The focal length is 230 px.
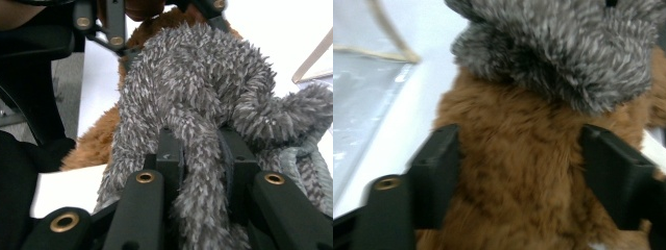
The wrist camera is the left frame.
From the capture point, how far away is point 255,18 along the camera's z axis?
41.8cm

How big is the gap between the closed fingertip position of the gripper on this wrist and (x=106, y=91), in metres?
0.252

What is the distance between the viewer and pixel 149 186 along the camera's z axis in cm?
6.5

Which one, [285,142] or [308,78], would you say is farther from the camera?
[308,78]

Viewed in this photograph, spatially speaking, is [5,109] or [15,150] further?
[5,109]

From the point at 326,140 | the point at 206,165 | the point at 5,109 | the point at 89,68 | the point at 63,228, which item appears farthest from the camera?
the point at 5,109

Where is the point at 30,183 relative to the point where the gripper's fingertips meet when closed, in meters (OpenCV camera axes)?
(-0.188, 0.070, 0.185)

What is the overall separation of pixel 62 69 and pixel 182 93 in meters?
1.658

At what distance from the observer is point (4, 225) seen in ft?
0.839

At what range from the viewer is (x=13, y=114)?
1.288m

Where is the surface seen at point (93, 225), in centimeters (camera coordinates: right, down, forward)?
(-2.0, 2.7, 6.2)

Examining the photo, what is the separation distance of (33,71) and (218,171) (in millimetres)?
428

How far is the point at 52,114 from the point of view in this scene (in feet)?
1.624

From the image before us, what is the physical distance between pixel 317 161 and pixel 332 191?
0.040ft

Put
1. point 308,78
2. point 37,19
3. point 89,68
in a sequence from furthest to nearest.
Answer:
1. point 37,19
2. point 89,68
3. point 308,78

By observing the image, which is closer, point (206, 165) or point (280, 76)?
point (206, 165)

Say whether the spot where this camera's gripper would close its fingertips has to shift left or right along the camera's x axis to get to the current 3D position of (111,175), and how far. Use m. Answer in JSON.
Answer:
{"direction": "left", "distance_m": 0.034}

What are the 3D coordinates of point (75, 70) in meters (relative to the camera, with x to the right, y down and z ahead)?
(-0.605, -0.364, 1.524)

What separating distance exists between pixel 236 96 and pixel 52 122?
1.627 ft

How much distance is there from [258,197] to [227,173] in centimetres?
1.4

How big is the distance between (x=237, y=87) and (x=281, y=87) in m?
0.245

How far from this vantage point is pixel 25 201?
278 mm

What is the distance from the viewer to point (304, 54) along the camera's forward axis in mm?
340

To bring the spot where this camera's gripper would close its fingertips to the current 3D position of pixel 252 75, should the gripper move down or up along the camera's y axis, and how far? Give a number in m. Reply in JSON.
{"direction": "up", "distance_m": 0.029}

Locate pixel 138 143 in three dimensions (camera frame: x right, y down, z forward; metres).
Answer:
(-0.011, 0.008, 0.095)

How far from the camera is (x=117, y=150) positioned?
97 millimetres

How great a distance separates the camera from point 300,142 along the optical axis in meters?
0.091
